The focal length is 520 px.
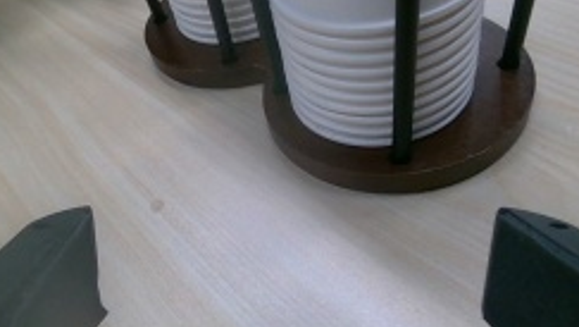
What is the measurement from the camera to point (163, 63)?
0.857ft

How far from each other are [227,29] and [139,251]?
0.107 metres

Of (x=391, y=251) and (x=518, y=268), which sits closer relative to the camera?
(x=518, y=268)

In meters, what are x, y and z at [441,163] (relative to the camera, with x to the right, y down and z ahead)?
(0.053, 0.000, 0.187)

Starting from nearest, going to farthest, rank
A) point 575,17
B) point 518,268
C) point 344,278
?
1. point 518,268
2. point 344,278
3. point 575,17

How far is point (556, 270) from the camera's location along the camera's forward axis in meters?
0.079

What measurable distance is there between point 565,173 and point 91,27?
0.893ft

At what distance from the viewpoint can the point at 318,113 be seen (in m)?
0.197

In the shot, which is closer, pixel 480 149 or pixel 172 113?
pixel 480 149

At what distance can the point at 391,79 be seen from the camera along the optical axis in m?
0.173

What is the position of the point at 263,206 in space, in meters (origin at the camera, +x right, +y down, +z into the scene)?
(-0.011, 0.017, 0.202)

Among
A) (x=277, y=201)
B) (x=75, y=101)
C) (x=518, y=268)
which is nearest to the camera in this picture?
(x=518, y=268)

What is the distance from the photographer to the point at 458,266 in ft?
0.563

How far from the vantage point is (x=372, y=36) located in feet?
0.532

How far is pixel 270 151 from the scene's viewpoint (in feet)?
0.724

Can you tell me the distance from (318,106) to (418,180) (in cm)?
4.5

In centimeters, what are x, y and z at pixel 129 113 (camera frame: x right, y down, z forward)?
(-8.0, -2.5, 25.6)

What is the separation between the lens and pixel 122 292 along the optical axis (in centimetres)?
18.6

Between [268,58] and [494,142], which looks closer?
[494,142]

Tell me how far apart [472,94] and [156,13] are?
17.0cm

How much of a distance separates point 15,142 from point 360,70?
18.7cm

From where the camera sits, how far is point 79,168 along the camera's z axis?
0.235 meters

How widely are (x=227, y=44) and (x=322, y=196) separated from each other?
0.089 m
